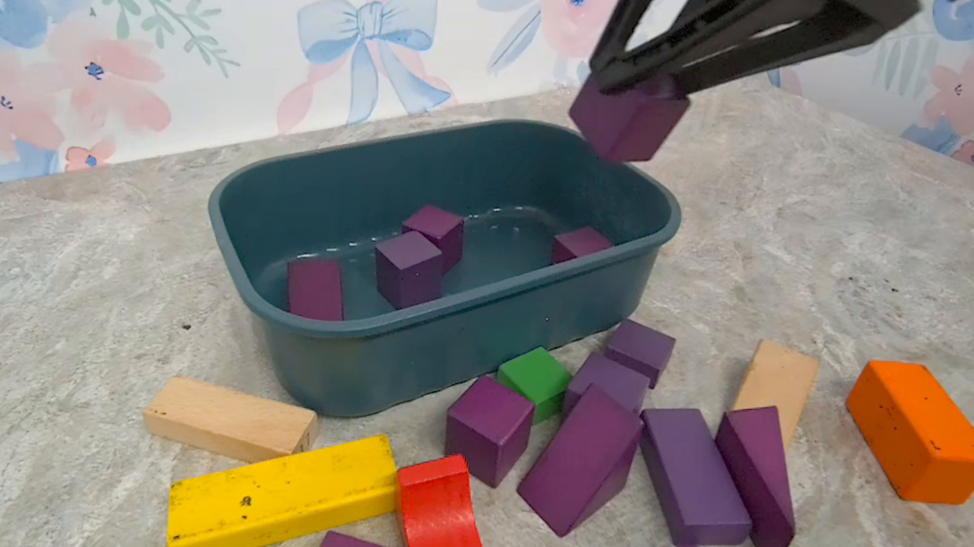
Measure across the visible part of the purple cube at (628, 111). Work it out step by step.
True size ≈ 3.6 cm
Opposite edges: (586, 81), (665, 139)
Size in the image = sqrt((665 - 586)^2 + (139 - 81)^2) = 98 px
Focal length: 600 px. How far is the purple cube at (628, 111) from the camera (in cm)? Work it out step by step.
Distance from the camera = focal length * true size / size in the image = 600 * 3.6 / 98 = 22.0 cm
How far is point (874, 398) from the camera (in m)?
0.295
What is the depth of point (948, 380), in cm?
33.6
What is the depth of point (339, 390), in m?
0.273
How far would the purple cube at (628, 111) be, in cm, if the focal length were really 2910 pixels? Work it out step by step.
Distance from the camera = focal length * true size / size in the image = 2910 * 3.6 / 98 = 106.9 cm
